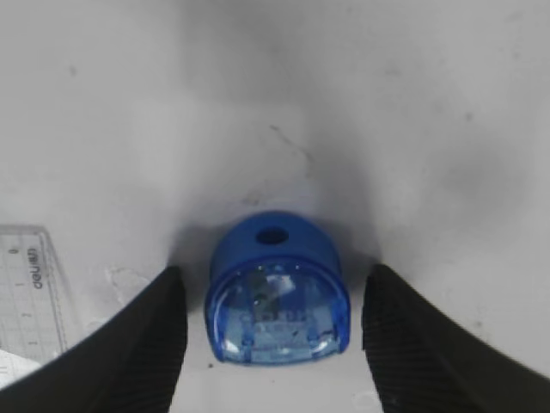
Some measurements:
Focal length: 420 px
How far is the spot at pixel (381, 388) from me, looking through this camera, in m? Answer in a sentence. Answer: The range from the camera to the spot at pixel (381, 388) is 0.11 meters.
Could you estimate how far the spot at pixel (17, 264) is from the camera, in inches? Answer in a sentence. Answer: Along the camera's viewing axis, the spot at pixel (17, 264) is 4 inches out.
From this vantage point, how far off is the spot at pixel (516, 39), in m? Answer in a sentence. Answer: In camera coordinates, the spot at pixel (516, 39) has a depth of 0.09 meters.
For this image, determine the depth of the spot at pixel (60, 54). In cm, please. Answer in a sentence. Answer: Looking through the camera, the spot at pixel (60, 54) is about 9 centimeters away.
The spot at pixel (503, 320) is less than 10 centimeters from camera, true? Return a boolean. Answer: false
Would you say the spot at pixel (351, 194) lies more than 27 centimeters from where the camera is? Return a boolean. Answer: false
